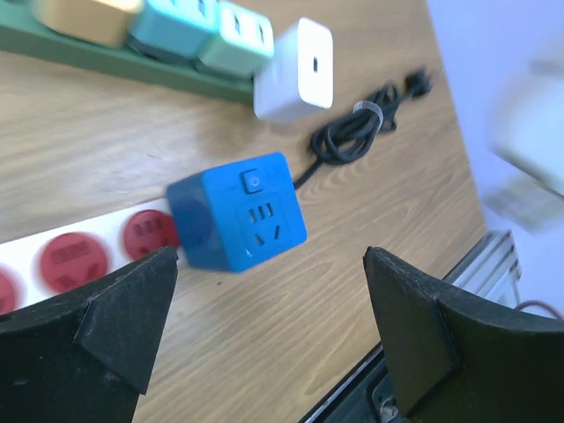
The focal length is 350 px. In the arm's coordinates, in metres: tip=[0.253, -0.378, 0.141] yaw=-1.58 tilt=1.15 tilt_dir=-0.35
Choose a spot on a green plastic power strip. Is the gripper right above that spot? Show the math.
Green plastic power strip: at (24, 35)
Going straight down, the gripper lands at: (221, 257)
Error right in the picture: about -0.096 m
Error up in the picture: about 0.124 m
Picture right, in the arm's axes = (cos(yaw), sin(yaw)) = (cos(-1.58), sin(-1.58)) = (-0.009, -1.000)
Picture up, in the arm's axes = (-sin(yaw), cos(yaw)) = (1.000, -0.009)
Move = error right * picture right + error up * picture up = -0.096 * (-0.009, -1.000) + 0.124 * (1.000, -0.009) = (0.125, 0.095) m
Target = tip + move = (0.253, -0.378) + (0.125, 0.095) = (0.378, -0.283) m
Length of the move = sqrt(0.125^2 + 0.095^2) = 0.157 m
Lined up (within 0.02 m)? 0.157 >= 0.02, so no
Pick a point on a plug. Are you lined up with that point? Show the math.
Plug: at (241, 48)
Going straight down, the gripper lands at: (221, 257)
Error right in the picture: about 0.014 m
Error up in the picture: about 0.132 m
Picture right, in the arm's axes = (cos(yaw), sin(yaw)) = (cos(-1.58), sin(-1.58)) = (-0.009, -1.000)
Picture up, in the arm's axes = (-sin(yaw), cos(yaw)) = (1.000, -0.009)
Move = error right * picture right + error up * picture up = 0.014 * (-0.009, -1.000) + 0.132 * (1.000, -0.009) = (0.132, -0.015) m
Target = tip + move = (0.253, -0.378) + (0.132, -0.015) = (0.385, -0.393) m
Length of the move = sqrt(0.132^2 + (-0.015)^2) = 0.133 m
Lined up (within 0.02 m)? 0.133 >= 0.02, so no
